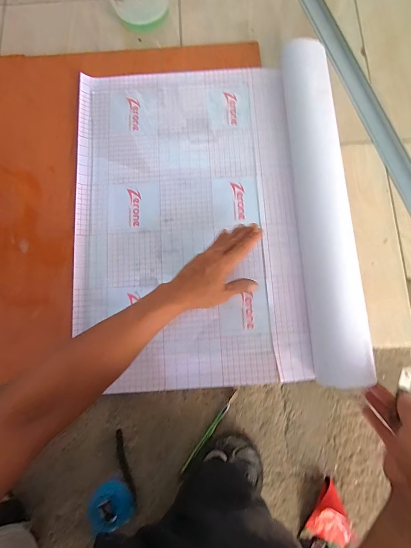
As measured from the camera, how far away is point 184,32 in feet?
1.965

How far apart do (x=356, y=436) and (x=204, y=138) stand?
0.615 metres

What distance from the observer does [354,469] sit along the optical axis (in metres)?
0.493

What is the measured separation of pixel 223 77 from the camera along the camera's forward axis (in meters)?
0.562

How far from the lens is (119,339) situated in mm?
369

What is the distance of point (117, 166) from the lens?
1.820 feet

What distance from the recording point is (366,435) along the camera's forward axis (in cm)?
49.4

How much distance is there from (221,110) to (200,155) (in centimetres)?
10.6

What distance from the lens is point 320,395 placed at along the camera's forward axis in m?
0.504

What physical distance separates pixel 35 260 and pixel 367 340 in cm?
59.0

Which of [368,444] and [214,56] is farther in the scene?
[214,56]

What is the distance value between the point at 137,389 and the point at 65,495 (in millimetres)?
213

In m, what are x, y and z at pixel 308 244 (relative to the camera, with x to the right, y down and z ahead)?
(0.182, -0.054, 0.485)

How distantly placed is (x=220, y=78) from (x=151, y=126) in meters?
0.177

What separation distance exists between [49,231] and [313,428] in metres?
0.594

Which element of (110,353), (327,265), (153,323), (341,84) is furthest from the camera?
(341,84)

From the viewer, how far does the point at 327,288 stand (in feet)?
1.510

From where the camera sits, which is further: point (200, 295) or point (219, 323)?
point (219, 323)

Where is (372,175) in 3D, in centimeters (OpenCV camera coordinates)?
(32.7, -19.5, 52.0)

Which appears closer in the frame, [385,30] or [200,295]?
[200,295]

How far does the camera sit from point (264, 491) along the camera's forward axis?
50.0 centimetres

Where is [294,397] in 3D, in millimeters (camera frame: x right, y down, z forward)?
(159, 216, 506)

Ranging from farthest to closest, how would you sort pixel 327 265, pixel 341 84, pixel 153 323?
pixel 341 84, pixel 327 265, pixel 153 323
